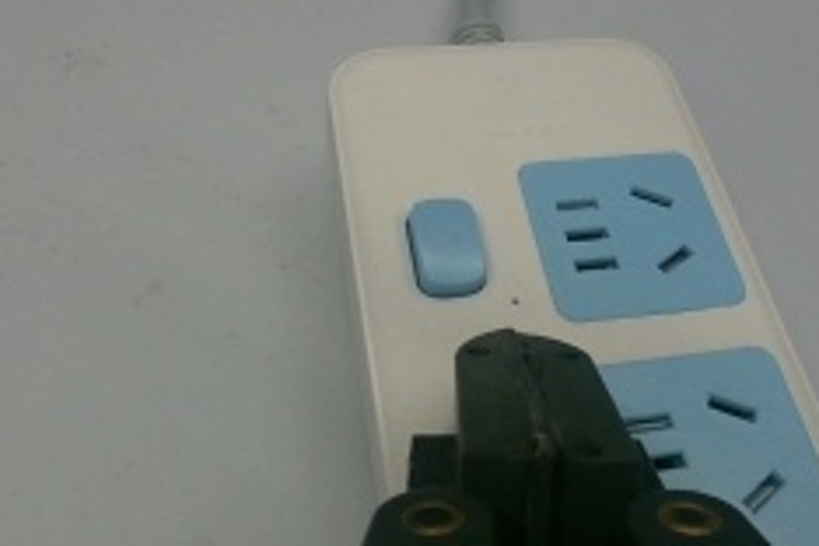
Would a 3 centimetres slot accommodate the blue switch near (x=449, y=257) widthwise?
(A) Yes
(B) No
(A) Yes
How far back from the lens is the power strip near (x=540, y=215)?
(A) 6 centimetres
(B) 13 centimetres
(B) 13 centimetres
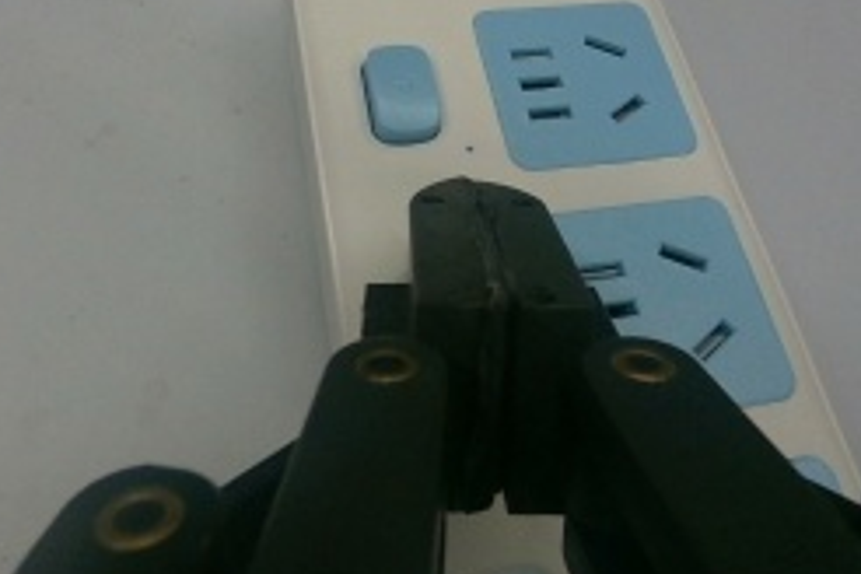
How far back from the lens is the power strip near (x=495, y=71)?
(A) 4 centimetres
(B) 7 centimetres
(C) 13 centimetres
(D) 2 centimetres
(C) 13 centimetres
